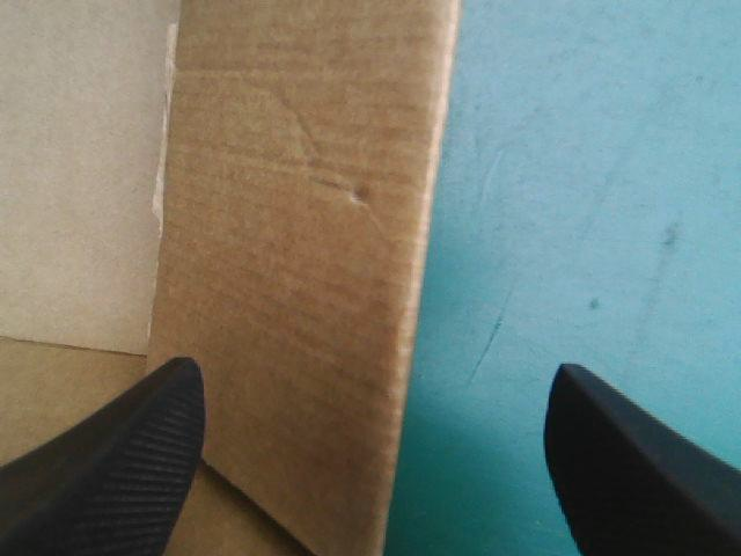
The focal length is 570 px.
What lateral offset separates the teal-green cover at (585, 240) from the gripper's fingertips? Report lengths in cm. Right: 7.8 cm
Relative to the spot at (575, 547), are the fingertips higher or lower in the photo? Higher
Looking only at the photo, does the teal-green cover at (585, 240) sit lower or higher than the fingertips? Higher
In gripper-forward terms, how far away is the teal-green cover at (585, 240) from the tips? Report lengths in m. 0.098 m
